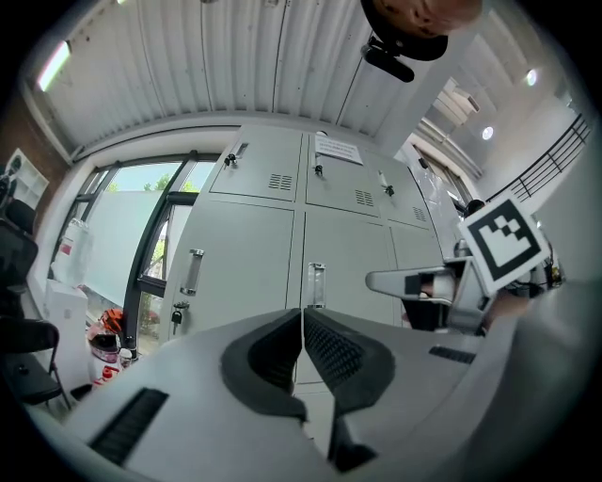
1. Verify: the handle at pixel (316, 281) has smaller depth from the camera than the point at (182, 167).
yes
